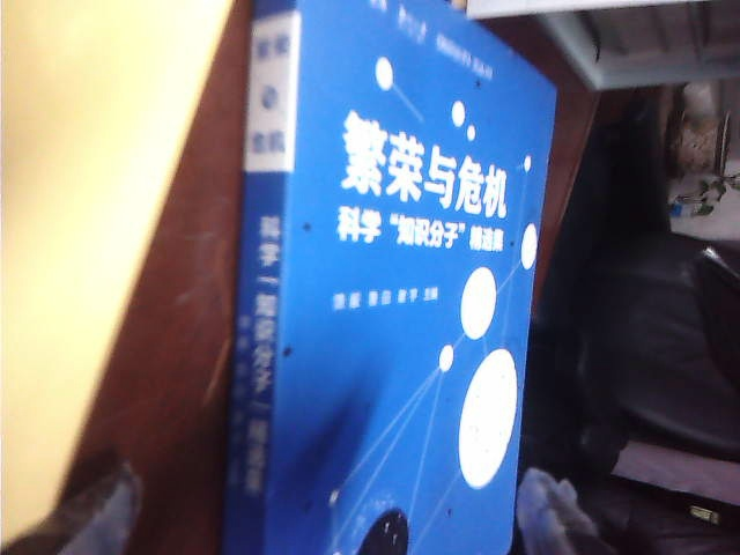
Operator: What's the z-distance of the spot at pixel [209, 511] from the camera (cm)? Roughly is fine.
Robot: 13 centimetres
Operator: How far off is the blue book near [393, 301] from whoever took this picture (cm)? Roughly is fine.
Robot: 15 centimetres
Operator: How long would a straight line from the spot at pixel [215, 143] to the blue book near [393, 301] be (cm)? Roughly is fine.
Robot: 6 centimetres
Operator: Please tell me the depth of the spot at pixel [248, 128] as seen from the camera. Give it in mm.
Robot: 120 millimetres
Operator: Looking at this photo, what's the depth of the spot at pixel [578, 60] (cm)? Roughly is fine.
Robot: 32 centimetres
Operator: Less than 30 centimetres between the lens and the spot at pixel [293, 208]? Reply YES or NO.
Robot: YES
